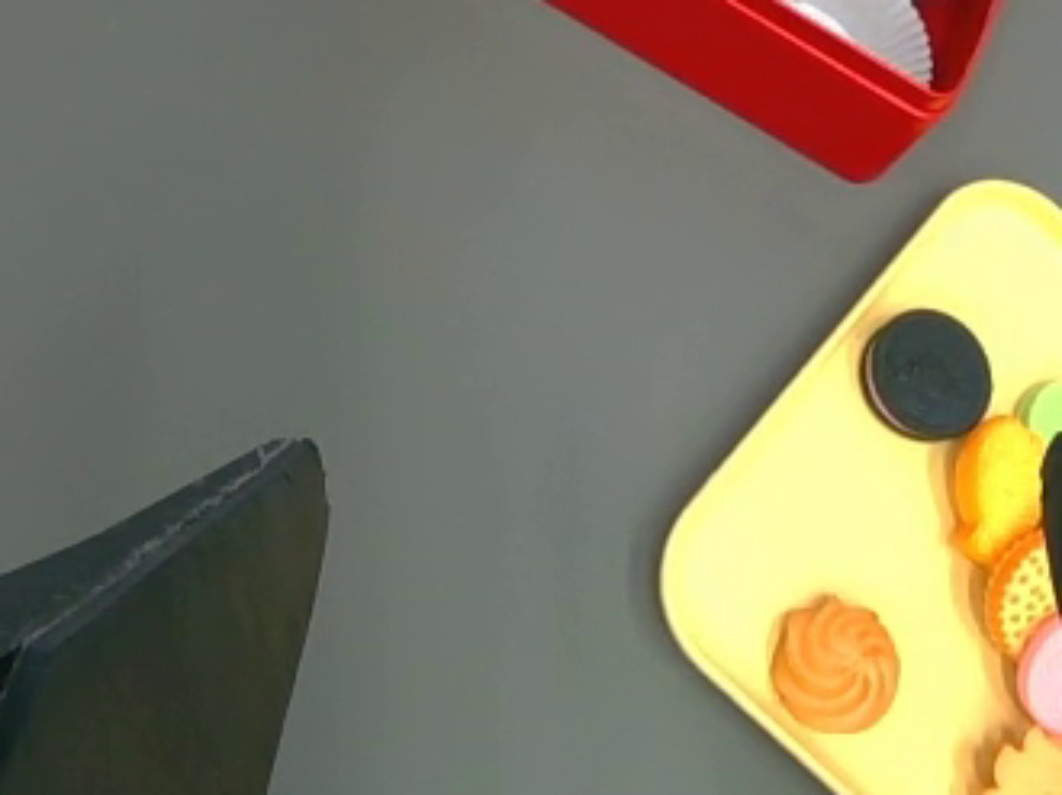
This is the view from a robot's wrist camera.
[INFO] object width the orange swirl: 1.5 in.
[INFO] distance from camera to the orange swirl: 15.2 in.
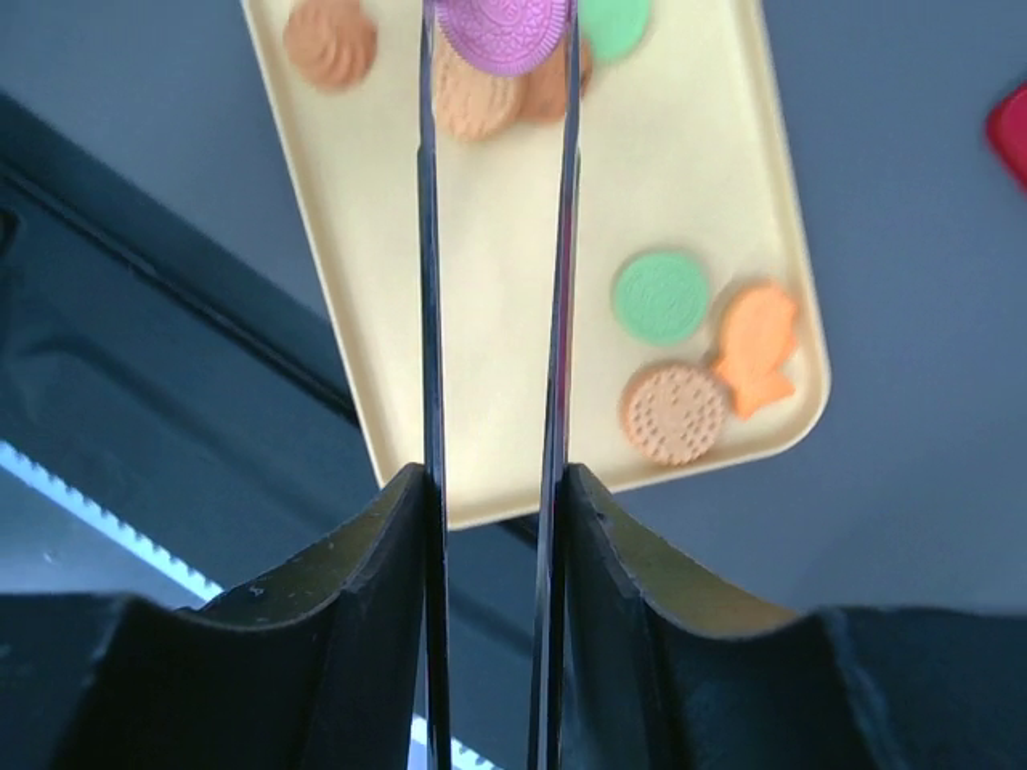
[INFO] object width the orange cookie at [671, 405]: 1.9 in.
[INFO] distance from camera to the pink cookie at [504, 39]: 7.1 in.
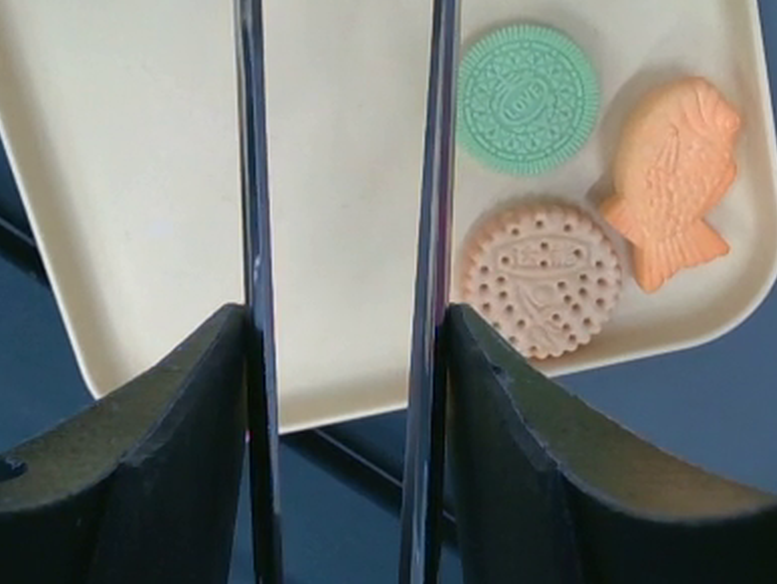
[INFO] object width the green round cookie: 1.6 in.
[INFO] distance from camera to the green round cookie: 9.0 in.
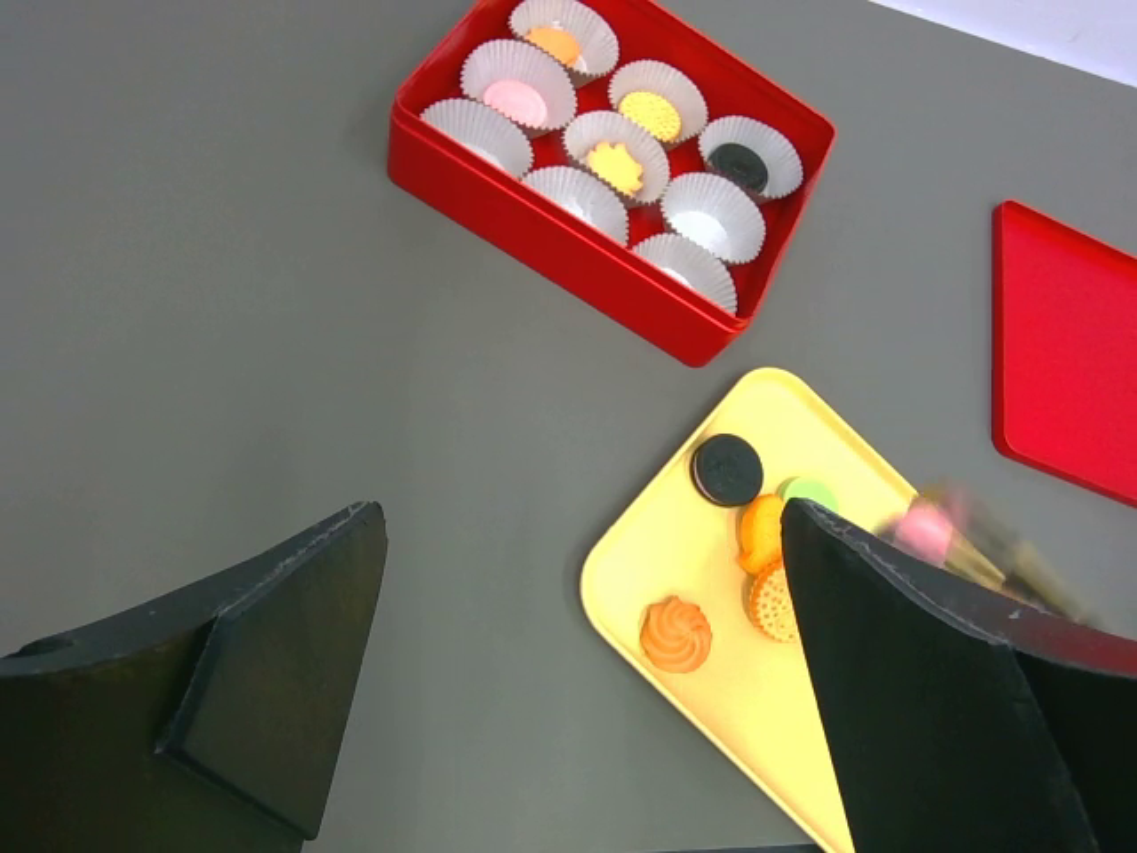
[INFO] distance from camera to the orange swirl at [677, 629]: 15.1 in.
